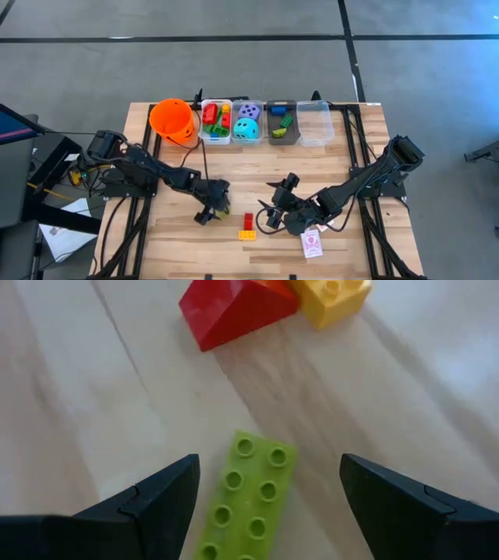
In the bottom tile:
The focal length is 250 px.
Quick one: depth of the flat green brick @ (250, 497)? 11.3 cm
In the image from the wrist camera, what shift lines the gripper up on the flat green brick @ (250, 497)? 1.1 cm to the left; 1.6 cm down
